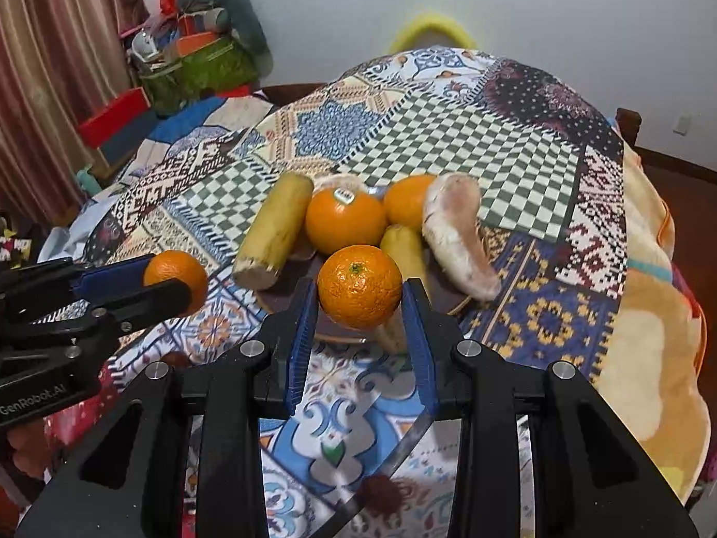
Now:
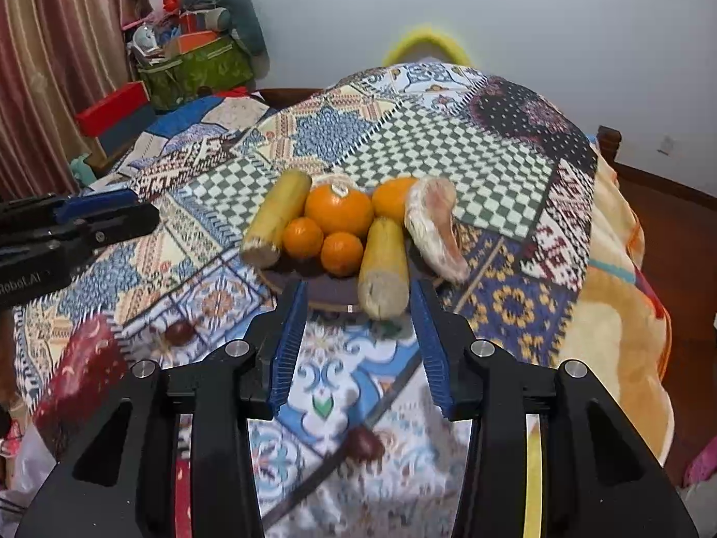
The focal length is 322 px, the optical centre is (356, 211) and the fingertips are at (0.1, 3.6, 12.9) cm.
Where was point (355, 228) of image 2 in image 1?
[364, 240]
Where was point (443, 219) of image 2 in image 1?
[466, 224]
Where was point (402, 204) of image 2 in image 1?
[419, 208]
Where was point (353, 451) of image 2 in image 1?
[369, 501]
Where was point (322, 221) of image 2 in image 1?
[325, 233]
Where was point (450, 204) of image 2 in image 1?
[473, 205]
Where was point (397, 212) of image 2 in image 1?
[413, 218]
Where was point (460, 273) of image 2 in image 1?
[491, 290]
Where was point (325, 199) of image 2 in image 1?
[328, 208]
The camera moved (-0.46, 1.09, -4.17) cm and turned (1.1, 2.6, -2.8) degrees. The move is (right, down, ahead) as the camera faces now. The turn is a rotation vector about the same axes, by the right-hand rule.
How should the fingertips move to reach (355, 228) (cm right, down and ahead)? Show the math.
In image 1: (364, 240)
Lens distortion: small
Corrected for the turn = (364, 240) rotated by (-1.1, -2.6, 2.8) degrees = (348, 246)
Shift in y = 246 − 228 = 18 px
Pixels from centre = 246 − 211 = 35 px
Depth = (focal length × move down − pixels from centre × move ahead) / shift = (322 × 1.09 − 35 × (-4.17)) / 18 = (350.98 − (-145.95)) / 18 = 496.93 / 18 = 27.6 cm
Right of the camera = (x − centre x) × depth / focal length = (355 − 356) × 27.6 / 322 = -0.1 cm
Down from the camera = (y − centre y) × depth / focal length = (228 − 211) × 27.6 / 322 = 1.5 cm
From the fingertips = (right, down, depth) − fingertips = (-0.1, 1.5, 27.6) − (0.1, 3.6, 12.9) = (-0.2, -2.1, 14.7) cm
Between the fingers? no
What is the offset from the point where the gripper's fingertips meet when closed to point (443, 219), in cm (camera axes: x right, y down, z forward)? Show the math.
In image 1: (466, 224)
Lens distortion: too large to triangulate
Depth by eye ≈ 26.1 cm
Right of the camera ≈ 7.2 cm
Down from the camera ≈ 0.6 cm
From the fingertips = (right, down, depth) − fingertips = (7.2, 0.6, 26.1) − (0.1, 3.6, 12.9) = (7.1, -3.0, 13.2) cm
Between the fingers? no
